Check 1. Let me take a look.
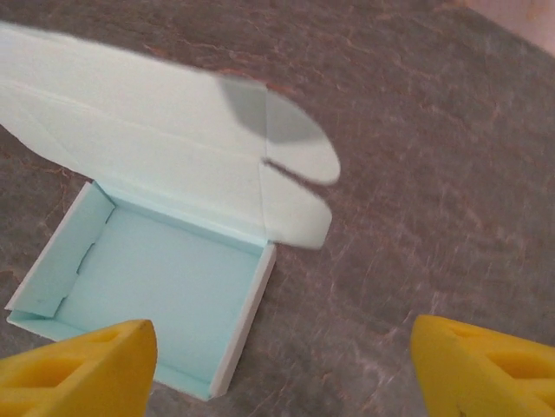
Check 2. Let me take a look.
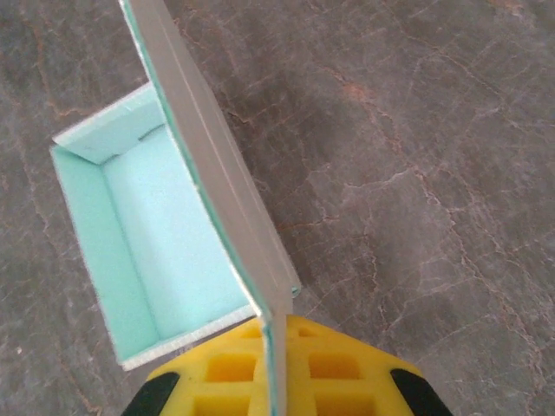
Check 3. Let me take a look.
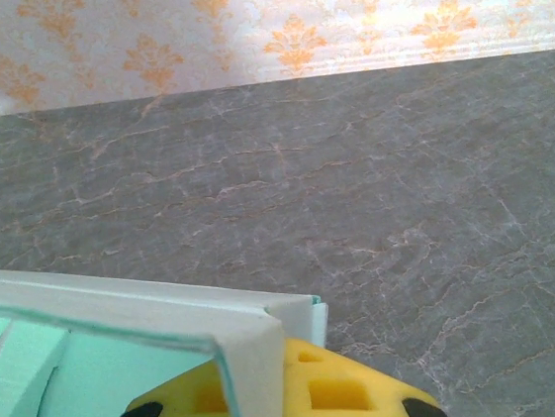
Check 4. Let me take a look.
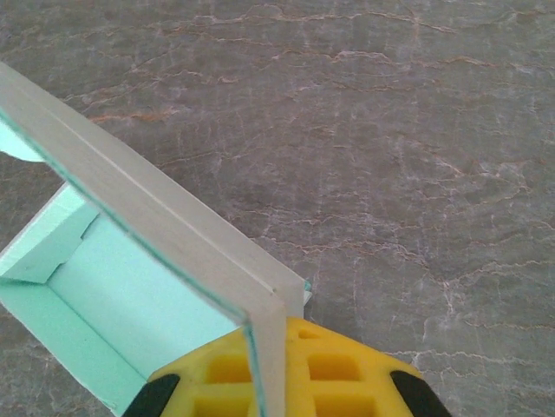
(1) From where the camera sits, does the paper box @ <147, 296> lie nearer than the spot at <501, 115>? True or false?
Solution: True
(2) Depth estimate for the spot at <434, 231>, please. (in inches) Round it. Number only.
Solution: 8
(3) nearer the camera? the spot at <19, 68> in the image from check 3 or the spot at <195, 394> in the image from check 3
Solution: spot at <195, 394> in the image from check 3
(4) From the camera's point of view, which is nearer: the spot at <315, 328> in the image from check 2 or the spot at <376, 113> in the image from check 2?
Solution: spot at <315, 328> in the image from check 2
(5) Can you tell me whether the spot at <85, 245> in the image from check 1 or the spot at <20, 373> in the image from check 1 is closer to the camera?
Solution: spot at <20, 373> in the image from check 1
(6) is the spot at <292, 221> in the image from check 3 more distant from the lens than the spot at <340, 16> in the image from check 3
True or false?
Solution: False
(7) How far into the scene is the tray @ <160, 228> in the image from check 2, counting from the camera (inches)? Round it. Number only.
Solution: 9
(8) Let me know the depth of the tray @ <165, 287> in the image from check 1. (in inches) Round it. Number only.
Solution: 10
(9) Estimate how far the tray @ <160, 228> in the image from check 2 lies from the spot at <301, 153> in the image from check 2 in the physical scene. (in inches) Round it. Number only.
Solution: 4
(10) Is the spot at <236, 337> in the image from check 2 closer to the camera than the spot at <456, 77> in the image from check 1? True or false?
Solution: True
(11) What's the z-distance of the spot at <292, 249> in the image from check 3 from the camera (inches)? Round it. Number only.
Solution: 10
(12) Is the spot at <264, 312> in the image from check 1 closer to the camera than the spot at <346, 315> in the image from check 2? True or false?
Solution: False
